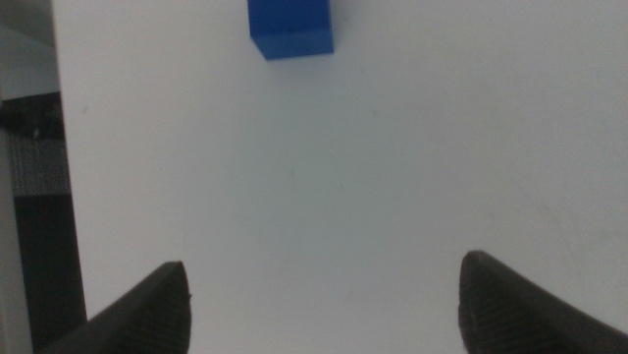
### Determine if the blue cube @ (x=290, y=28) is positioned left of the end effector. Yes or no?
Yes

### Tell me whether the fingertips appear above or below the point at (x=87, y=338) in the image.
Above

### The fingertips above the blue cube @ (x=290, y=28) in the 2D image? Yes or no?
No

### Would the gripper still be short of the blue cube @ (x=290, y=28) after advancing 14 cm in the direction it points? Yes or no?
Yes

